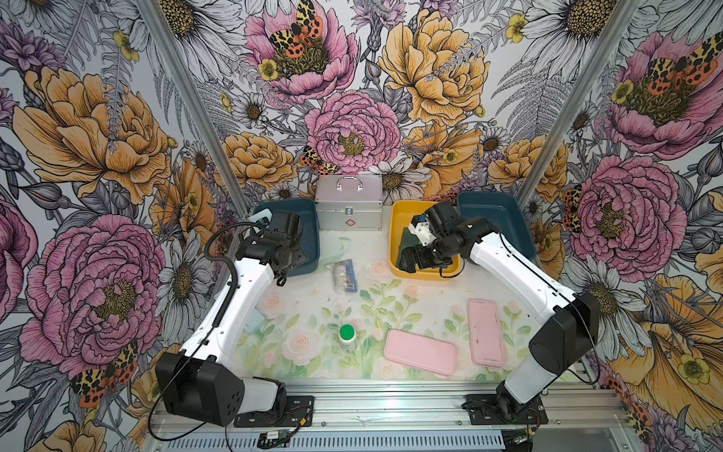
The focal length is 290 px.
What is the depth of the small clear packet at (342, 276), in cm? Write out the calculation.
True span ≈ 12.2 cm
Edges: (338, 260), (347, 292)
Span in pixels = √((347 − 338)² + (292 − 260)²) = 33 px
Distance from the camera = focal length × true span ÷ span in pixels = 290 × 12.2 ÷ 33 = 107.2 cm
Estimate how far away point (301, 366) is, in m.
0.830
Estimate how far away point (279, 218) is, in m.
0.611
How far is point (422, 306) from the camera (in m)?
0.960
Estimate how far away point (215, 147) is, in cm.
101.4
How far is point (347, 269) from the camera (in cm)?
102.3
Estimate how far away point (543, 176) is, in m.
1.101
